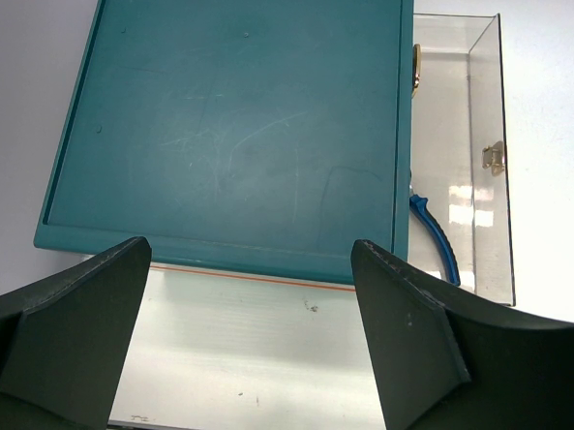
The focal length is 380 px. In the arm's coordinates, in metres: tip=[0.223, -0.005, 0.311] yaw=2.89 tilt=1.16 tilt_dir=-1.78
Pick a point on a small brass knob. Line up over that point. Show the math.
Small brass knob: pixel (492, 155)
Spot straight below the gripper: (264, 266)
Gap right in the image ≈ 0.233 m
Gap up in the image ≈ 0.139 m
Image right, in the arm's axes = (cos(yaw), sin(yaw)) = (cos(2.89), sin(2.89)) = (-0.969, 0.249)
Image up, in the arm's axes = (-sin(yaw), cos(yaw)) = (-0.249, -0.969)
Move = gap right × image right + gap up × image up = 0.233 × (-0.969, 0.249) + 0.139 × (-0.249, -0.969) = (-0.260, -0.077) m
New position = tip + move = (0.223, -0.005) + (-0.260, -0.077) = (-0.037, -0.082) m
Length of the move = √((-0.260)² + (-0.077)²) = 0.271 m
Lined up to begin with (within 0.02 m)? 0.271 ≥ 0.02, so no
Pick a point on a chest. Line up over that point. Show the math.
Chest: pixel (249, 110)
Spot straight below the gripper: (264, 266)
Gap right in the image ≈ -0.010 m
Gap up in the image ≈ 0.099 m
Image right, in the arm's axes = (cos(yaw), sin(yaw)) = (cos(2.89), sin(2.89)) = (-0.969, 0.249)
Image up, in the arm's axes = (-sin(yaw), cos(yaw)) = (-0.249, -0.969)
Move = gap right × image right + gap up × image up = -0.010 × (-0.969, 0.249) + 0.099 × (-0.249, -0.969) = (-0.015, -0.098) m
New position = tip + move = (0.223, -0.005) + (-0.015, -0.098) = (0.208, -0.103) m
Length of the move = √((-0.015)² + (-0.098)²) = 0.099 m
Lined up to begin with (within 0.02 m)? 0.099 ≥ 0.02, so no
